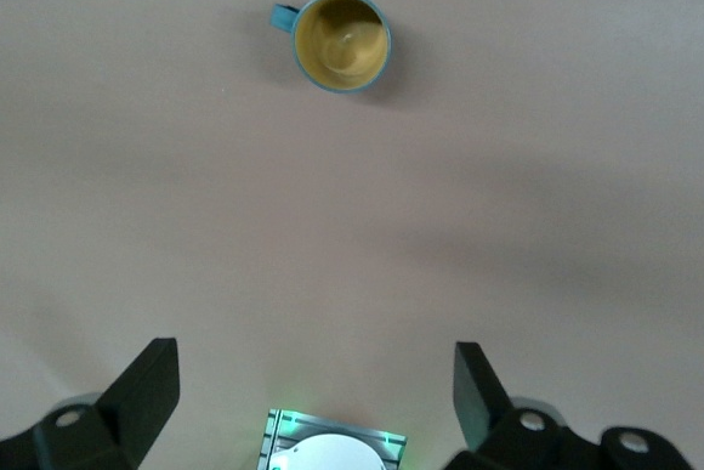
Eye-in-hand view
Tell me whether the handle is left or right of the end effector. left
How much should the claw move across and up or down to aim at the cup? right 4 mm, up 169 mm
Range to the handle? 419 mm
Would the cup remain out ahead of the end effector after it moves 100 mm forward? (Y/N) Y
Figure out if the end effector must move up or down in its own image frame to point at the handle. up
